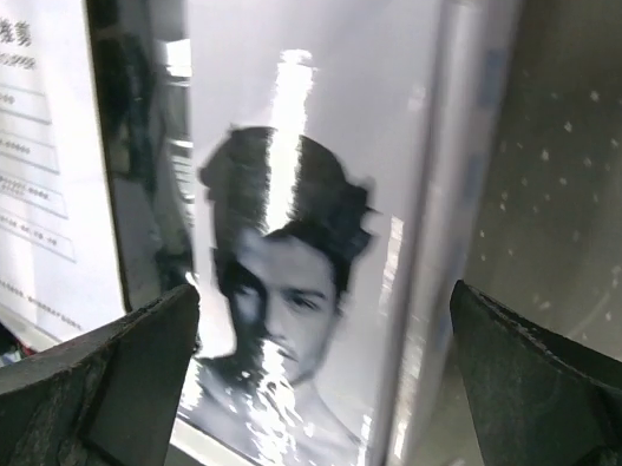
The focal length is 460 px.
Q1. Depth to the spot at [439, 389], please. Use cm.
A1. roughly 22.2 cm

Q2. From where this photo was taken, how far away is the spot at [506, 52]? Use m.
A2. roughly 0.143 m

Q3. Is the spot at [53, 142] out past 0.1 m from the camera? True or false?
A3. true

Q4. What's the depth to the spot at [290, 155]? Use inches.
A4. roughly 5.1 in

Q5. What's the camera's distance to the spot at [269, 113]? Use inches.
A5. roughly 5.1 in

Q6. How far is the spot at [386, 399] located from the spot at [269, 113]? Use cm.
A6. roughly 9.7 cm

